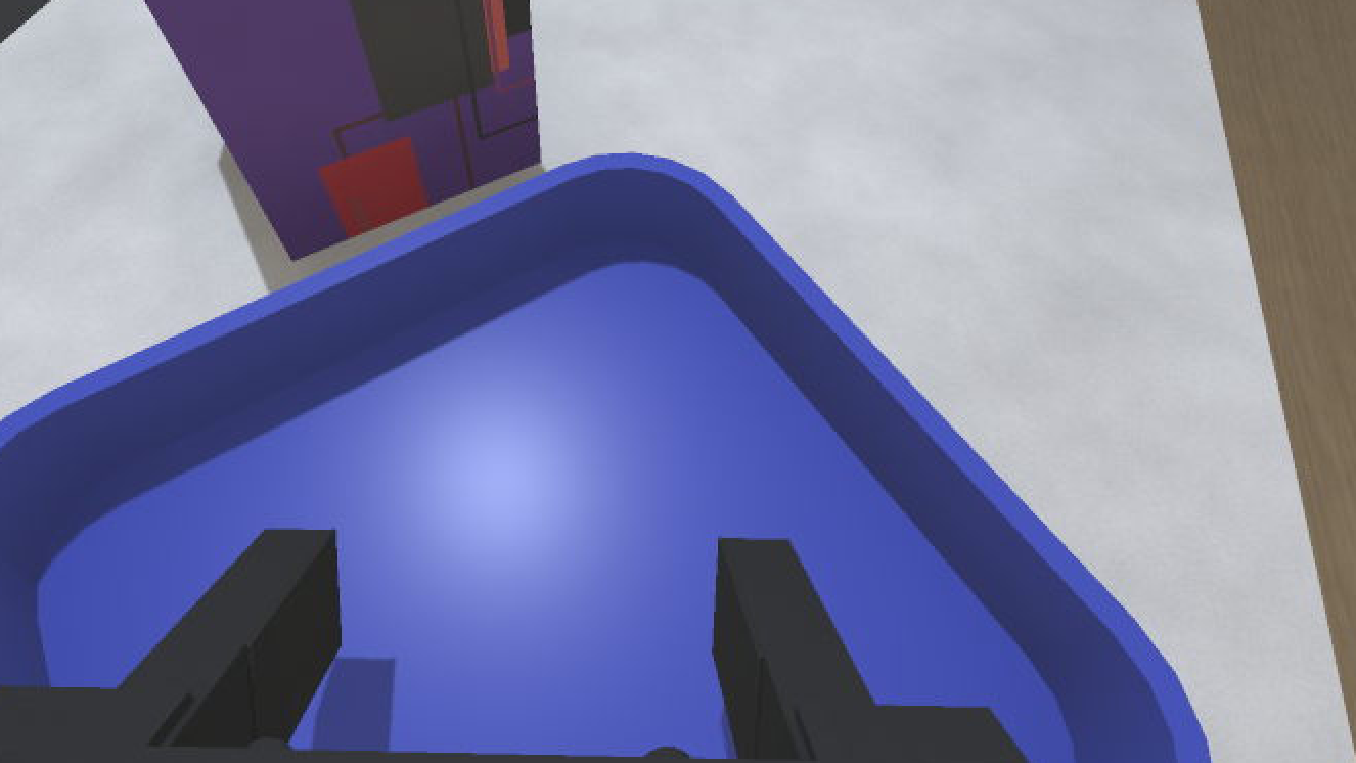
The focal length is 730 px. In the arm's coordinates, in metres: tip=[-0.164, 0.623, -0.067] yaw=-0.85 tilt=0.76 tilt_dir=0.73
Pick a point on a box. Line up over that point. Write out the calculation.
Box: pixel (336, 7)
Spot straight below the gripper: (537, 623)
Offset right in the image ≈ -0.044 m
Offset up in the image ≈ 0.103 m
Image right, in the arm's axes = (cos(yaw), sin(yaw)) = (cos(-0.85), sin(-0.85)) = (0.660, -0.751)
Image up, in the arm's axes = (-sin(yaw), cos(yaw)) = (0.751, 0.660)
Move = offset right · image right + offset up · image up = -0.044 · (0.660, -0.751) + 0.103 · (0.751, 0.660) = (0.048, 0.101) m
Target = tip + move = (-0.164, 0.623) + (0.048, 0.101) = (-0.116, 0.724) m
Length of the move = √(0.048² + 0.101²) = 0.112 m
Already lined up (within 0.02 m)? 0.112 ≥ 0.02, so no
